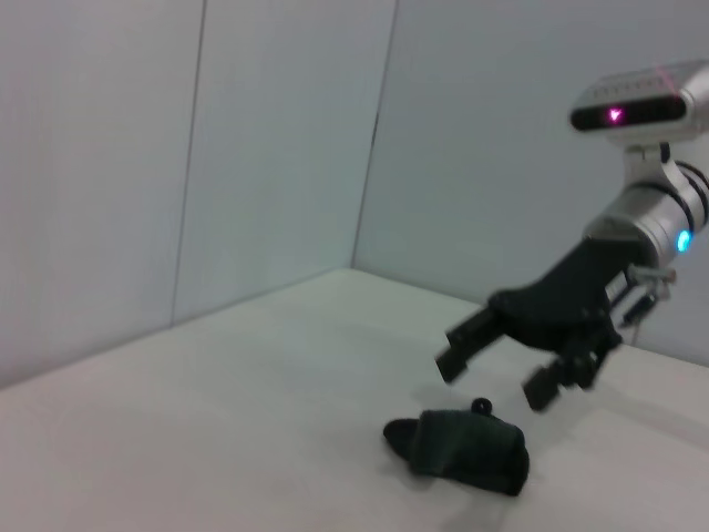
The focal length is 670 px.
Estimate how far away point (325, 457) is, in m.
0.475
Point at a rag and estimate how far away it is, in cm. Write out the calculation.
Pixel: (460, 448)
Opposite edges: (388, 422), (528, 454)
Span in the image = √((528 - 388)² + (454 - 422)²) = 144 px
Real span ≈ 10.3 cm
Distance = focal length × real span / span in the image = 670 × 10.3 / 144 = 47.9 cm
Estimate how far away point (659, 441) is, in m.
0.597
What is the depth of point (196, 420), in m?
0.493
